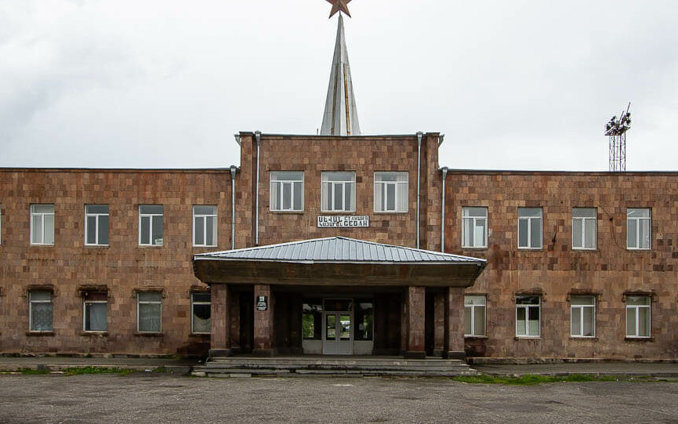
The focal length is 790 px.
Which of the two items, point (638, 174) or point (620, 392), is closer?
point (620, 392)

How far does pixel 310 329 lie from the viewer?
2969 centimetres

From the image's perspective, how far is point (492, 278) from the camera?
29.2 meters

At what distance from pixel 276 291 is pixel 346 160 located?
5.50 metres

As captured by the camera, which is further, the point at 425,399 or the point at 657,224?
the point at 657,224

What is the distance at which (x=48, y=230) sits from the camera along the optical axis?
29.8 metres

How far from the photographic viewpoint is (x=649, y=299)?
29.4 m

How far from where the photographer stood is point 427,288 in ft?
89.2

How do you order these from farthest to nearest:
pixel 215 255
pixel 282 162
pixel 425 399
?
pixel 282 162
pixel 215 255
pixel 425 399

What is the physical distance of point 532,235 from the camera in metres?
29.5

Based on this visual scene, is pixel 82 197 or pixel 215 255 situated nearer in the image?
pixel 215 255

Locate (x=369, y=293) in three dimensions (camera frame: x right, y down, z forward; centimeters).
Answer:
(114, 303, 2932)

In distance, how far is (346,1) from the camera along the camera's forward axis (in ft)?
120

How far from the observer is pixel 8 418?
47.6 feet

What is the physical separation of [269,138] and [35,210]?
9.30 metres

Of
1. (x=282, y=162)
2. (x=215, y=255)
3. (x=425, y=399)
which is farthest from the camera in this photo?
(x=282, y=162)

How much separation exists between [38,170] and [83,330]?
6256 mm

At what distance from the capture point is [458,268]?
1006 inches

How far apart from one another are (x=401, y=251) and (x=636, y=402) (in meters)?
10.1

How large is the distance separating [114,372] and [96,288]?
5.21 meters

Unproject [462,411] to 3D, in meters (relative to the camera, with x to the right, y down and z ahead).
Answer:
(2.50, 4.02, 15.96)

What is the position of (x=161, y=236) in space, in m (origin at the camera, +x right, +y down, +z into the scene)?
(-6.67, 0.91, 29.67)

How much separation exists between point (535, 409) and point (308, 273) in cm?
1087
